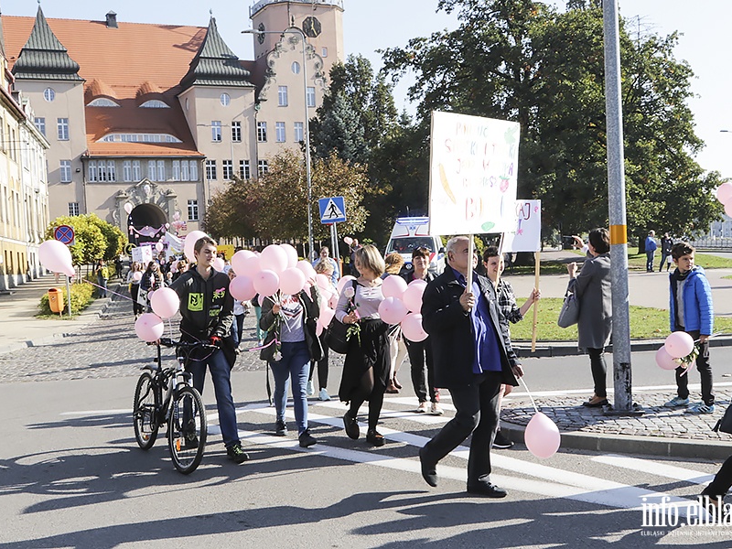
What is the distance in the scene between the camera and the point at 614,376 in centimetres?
885

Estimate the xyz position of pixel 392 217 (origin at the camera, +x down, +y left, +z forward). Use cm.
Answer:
(-438, -207, 6755)

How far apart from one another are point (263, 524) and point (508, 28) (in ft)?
148

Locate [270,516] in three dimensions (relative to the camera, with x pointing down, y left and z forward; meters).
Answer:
(1.68, 0.66, 6.13)

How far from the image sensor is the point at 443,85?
161 ft

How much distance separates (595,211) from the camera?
141 feet

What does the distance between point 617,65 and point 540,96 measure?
38.3 metres

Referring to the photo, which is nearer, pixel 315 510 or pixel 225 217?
pixel 315 510

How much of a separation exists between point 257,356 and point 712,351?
809cm

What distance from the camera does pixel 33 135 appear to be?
2640 inches

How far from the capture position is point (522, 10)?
47579 millimetres

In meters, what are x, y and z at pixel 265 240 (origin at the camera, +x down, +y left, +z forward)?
(-2.44, 7.12, 62.73)

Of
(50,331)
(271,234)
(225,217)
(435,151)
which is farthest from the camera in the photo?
(225,217)

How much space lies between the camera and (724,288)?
2676 cm

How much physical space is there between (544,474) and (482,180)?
2408 mm

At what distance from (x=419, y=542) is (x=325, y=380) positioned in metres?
5.94

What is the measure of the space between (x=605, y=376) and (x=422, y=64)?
42256 millimetres

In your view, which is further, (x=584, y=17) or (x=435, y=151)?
(x=584, y=17)

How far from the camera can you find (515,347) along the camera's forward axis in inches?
599

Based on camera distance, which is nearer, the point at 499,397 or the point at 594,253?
the point at 499,397

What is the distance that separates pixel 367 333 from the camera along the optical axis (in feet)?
27.0

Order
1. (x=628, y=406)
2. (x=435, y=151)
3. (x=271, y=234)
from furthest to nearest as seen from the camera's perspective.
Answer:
(x=271, y=234)
(x=628, y=406)
(x=435, y=151)

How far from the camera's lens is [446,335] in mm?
6315
